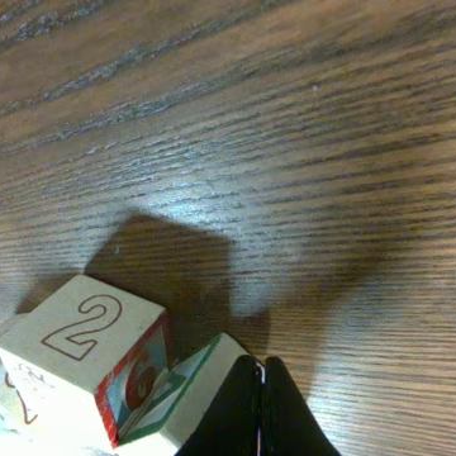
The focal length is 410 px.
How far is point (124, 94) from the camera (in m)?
0.08
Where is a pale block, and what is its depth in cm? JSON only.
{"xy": [85, 352], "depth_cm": 9.7}
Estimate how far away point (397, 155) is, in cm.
6.5
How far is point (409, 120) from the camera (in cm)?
6.1
